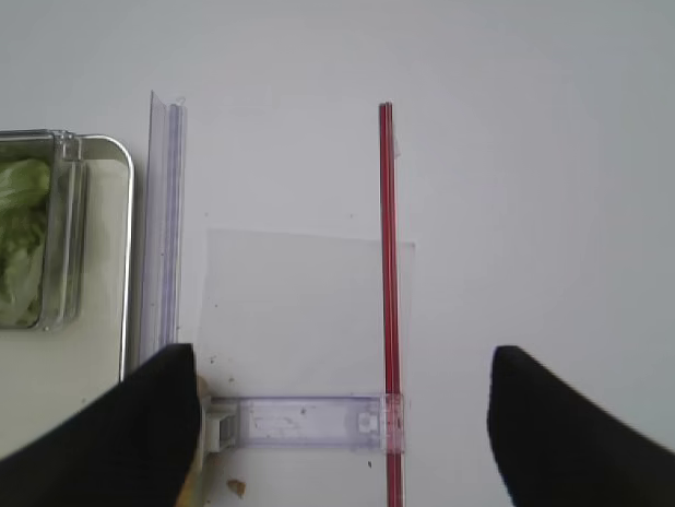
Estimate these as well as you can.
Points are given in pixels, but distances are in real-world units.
Operator: Give an estimate of the distance between point (x=240, y=302) and point (x=298, y=317). Reply in plain English.
Robot: Between point (x=240, y=302) and point (x=298, y=317), the distance is 4.5 cm.
Operator: From where this photo was taken, how far away is point (x=458, y=260)? Reply in plain English.
Robot: The distance between the lens and point (x=458, y=260) is 39.2 cm.
Operator: Based on this photo, what's the distance between point (x=122, y=402) and point (x=542, y=80)? Reply in plain English.
Robot: distance from point (x=122, y=402) to point (x=542, y=80) is roughly 40.2 cm
Operator: What's the camera depth reading for point (x=298, y=317)? Reply in plain English.
Robot: From the viewpoint of this photo, point (x=298, y=317) is 39.4 cm away.
Operator: Check whether the distance from the camera to point (x=122, y=402) is below 7 cm. (Y/N)
Robot: N
Operator: So is point (x=240, y=302) further from the camera than 20 cm, would you say? (Y/N)
Robot: Y
